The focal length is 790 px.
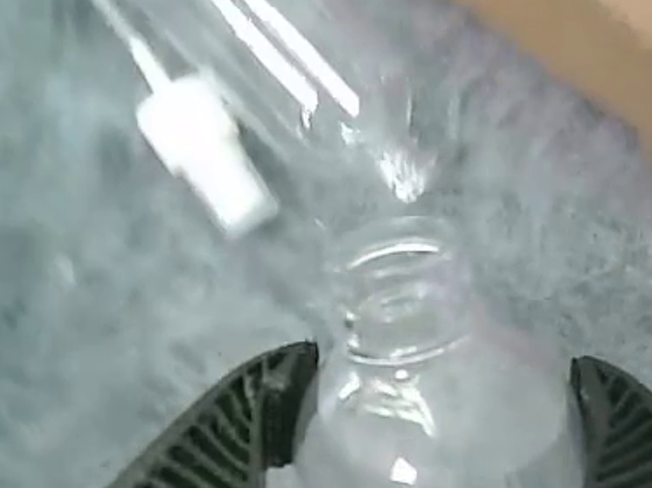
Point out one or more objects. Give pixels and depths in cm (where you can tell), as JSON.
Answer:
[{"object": "brown cardboard box", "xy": [644, 0], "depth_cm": 23.2}, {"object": "clear uncapped plastic bottle", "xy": [391, 300]}]

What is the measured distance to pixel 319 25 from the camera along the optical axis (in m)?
0.241

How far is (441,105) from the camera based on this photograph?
23.5 centimetres

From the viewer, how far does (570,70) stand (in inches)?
8.79

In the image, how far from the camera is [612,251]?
226 mm

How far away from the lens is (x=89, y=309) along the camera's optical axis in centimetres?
24.1

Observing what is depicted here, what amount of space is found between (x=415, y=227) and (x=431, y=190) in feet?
0.040

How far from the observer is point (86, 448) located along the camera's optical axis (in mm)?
238

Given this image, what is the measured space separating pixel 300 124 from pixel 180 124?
0.118 ft

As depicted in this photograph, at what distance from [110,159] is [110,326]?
50 millimetres

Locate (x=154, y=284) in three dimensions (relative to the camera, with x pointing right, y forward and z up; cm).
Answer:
(-5.0, 24.0, -1.2)

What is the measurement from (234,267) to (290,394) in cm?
11.9

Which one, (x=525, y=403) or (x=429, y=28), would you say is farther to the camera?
(x=429, y=28)

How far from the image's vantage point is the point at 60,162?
9.72 inches

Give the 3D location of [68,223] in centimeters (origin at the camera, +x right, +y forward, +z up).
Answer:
(-7.6, 24.4, 0.6)

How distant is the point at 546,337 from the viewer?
0.740 ft
